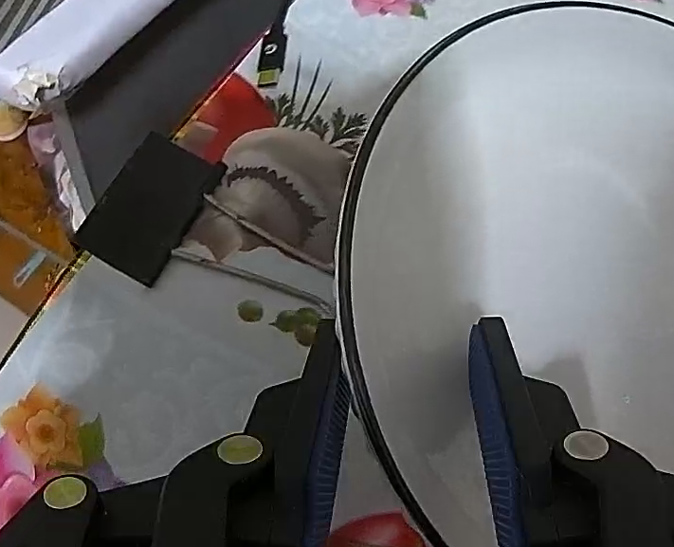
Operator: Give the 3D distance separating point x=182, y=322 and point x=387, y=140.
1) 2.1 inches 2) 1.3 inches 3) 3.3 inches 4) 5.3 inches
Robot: 3)
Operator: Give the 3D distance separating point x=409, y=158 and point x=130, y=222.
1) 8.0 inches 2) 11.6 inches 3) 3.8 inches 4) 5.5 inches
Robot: 3)
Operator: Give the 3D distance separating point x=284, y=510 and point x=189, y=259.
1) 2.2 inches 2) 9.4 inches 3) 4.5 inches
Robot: 3)
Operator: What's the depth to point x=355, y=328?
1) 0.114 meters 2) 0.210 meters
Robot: 1)
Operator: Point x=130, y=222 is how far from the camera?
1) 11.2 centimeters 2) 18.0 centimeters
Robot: 2)
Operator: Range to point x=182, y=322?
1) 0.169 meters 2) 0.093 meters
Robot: 1)
